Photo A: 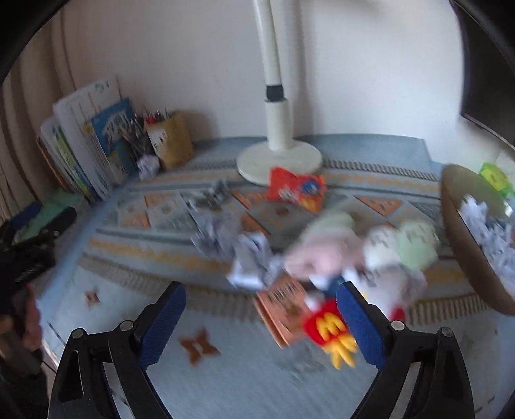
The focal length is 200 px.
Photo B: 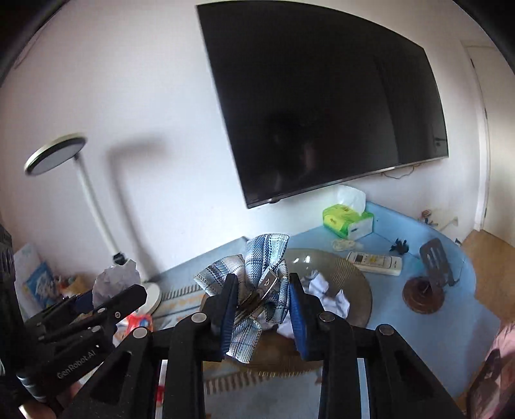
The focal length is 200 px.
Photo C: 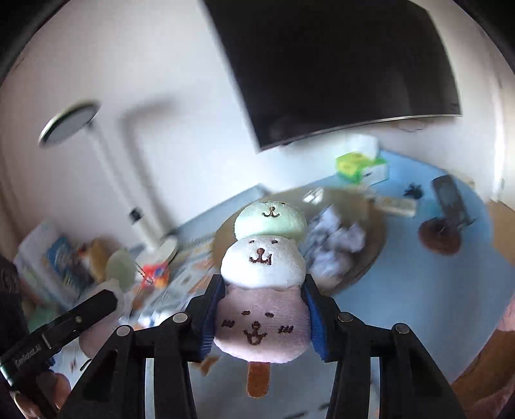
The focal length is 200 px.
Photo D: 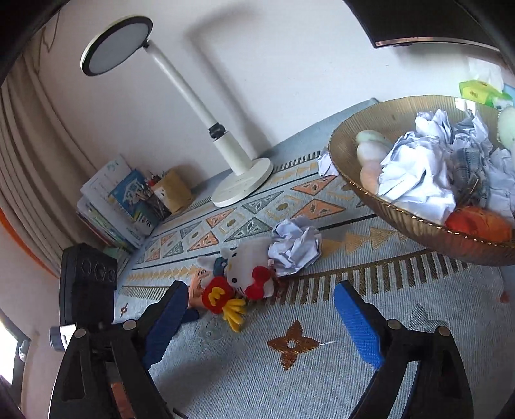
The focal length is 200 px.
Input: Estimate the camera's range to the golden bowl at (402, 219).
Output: around 86mm
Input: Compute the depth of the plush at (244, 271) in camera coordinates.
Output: around 177mm
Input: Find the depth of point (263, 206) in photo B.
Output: around 550mm
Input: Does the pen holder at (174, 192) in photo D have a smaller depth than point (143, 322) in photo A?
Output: no
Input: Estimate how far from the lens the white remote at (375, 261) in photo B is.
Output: around 388mm
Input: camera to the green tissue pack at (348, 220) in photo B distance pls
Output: around 493mm
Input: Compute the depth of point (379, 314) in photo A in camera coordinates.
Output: around 71mm
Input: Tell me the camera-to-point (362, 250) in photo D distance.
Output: around 166mm
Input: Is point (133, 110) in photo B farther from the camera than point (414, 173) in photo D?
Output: yes
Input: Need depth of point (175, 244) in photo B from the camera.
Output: around 524mm
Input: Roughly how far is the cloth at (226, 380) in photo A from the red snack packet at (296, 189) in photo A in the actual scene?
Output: around 246mm
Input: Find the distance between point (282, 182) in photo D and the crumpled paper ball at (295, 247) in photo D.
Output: around 202mm
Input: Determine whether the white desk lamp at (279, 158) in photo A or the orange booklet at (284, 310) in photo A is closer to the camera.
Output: the orange booklet
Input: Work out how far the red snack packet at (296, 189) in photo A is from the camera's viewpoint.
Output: around 269mm
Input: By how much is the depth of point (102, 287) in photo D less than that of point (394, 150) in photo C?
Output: 391mm
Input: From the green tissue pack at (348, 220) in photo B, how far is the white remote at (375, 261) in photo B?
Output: around 145mm
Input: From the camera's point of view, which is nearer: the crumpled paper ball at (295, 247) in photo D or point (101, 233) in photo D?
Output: the crumpled paper ball at (295, 247) in photo D
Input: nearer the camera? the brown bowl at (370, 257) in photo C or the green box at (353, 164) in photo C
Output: the brown bowl
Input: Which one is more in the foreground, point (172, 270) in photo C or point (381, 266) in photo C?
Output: point (381, 266) in photo C
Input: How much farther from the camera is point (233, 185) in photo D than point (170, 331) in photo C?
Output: 355mm
